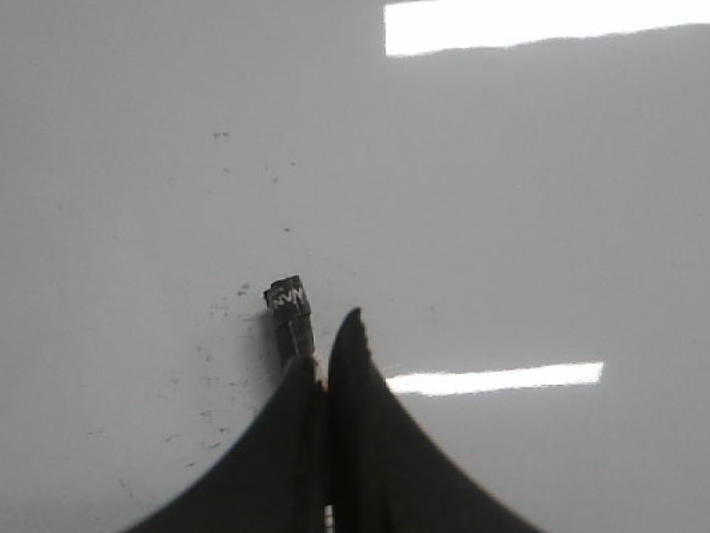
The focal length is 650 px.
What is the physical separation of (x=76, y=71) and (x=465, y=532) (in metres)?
0.380

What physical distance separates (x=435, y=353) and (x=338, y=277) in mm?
65

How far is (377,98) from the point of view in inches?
14.87

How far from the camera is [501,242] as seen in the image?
0.361 metres

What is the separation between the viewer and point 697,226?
36.5 centimetres

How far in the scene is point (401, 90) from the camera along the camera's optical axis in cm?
37.9

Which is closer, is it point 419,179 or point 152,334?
point 152,334

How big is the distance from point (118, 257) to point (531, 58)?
0.262 m

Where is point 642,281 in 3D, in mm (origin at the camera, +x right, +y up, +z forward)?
(153, -8, 357)

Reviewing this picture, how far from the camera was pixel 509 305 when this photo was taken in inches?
13.87

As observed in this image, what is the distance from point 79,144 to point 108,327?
0.107 metres

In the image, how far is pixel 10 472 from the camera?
32.6cm

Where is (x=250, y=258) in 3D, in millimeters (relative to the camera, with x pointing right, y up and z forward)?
(-57, 4, 354)

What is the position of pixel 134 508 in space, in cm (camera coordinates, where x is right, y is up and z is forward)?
(-10.9, -11.9, 32.3)

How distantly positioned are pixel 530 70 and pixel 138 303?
10.17 inches

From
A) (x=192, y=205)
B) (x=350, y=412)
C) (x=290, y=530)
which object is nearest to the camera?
(x=290, y=530)

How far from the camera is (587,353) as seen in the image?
347 millimetres

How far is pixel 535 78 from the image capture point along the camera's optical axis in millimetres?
383

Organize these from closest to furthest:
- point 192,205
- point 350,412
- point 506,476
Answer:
point 350,412 < point 506,476 < point 192,205

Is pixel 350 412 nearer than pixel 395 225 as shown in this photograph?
Yes

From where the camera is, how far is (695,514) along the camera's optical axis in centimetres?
32.7

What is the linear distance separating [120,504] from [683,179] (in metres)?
0.344

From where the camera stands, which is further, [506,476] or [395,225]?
[395,225]
